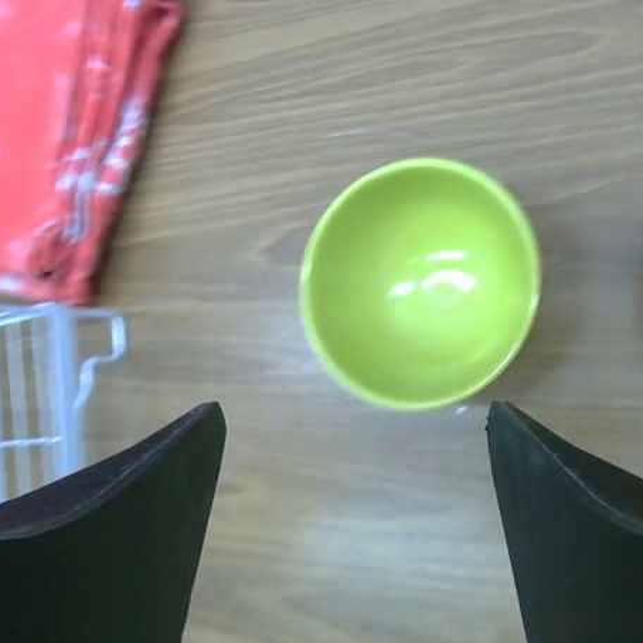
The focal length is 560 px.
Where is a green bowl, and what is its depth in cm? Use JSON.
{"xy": [421, 275], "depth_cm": 26.9}
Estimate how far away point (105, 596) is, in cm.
8.5
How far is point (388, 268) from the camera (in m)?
0.27
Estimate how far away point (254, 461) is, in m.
0.35
